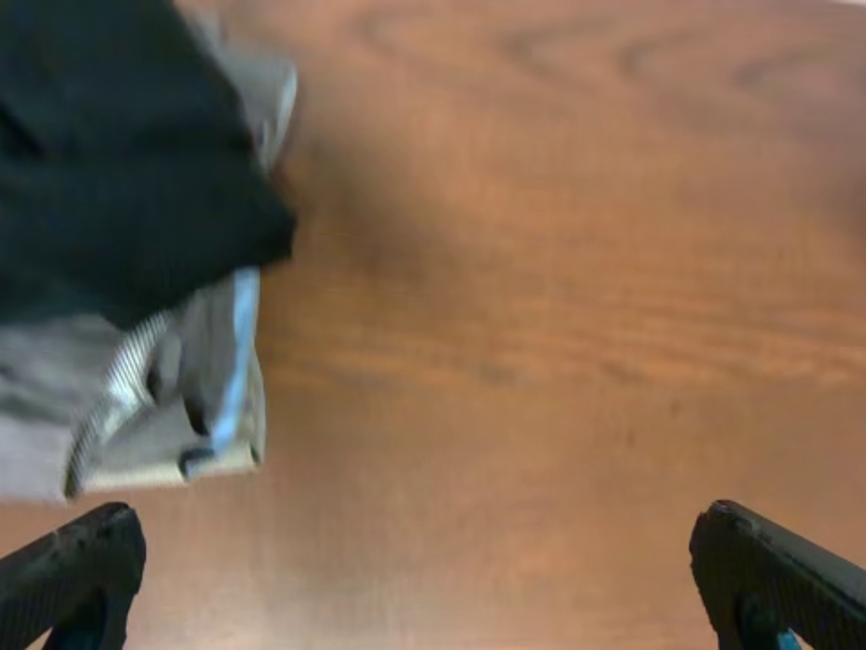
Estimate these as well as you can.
Question: Depth to the black garment at 38,147, please.
Answer: 19.8 cm.

Question: Distance from the end of the fingers to the grey-khaki garment at 2,398, please.
Answer: 21.2 cm.

Question: Give me the in-plane correction for aiming the gripper at the black garment at 38,147.
Answer: Left: 13.0 cm, up: 4.0 cm.

